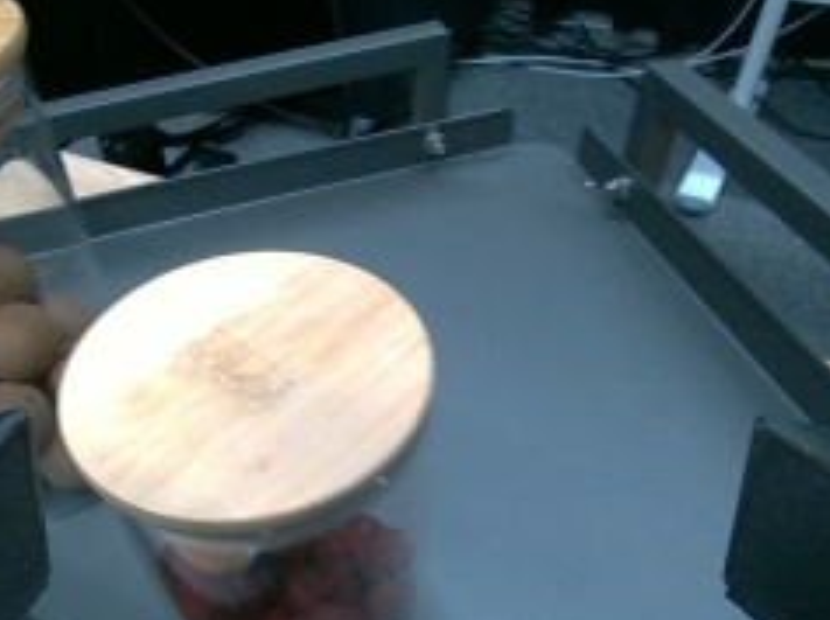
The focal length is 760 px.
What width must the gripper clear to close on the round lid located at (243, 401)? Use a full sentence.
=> The width of the round lid located at (243, 401) is 6.5 centimetres.
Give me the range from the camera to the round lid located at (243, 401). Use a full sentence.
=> Seen from the camera, the round lid located at (243, 401) lies at a depth of 13.1 centimetres.
